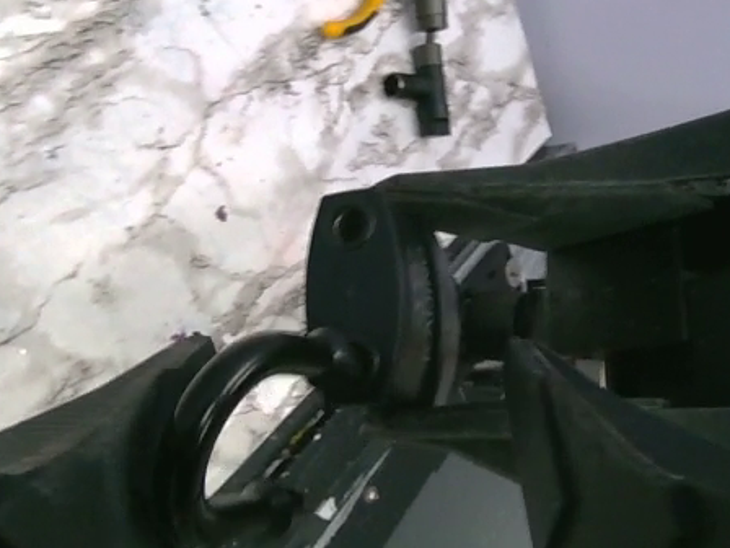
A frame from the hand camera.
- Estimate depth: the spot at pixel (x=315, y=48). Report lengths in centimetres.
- 45.6 cm
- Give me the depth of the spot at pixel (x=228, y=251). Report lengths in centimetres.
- 40.0 cm
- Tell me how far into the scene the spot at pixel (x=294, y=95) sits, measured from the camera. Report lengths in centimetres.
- 44.1 cm
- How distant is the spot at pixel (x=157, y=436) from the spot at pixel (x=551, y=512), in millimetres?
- 72 mm
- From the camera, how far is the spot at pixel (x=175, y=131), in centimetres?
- 37.2 cm
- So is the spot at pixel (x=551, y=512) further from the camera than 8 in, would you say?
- no
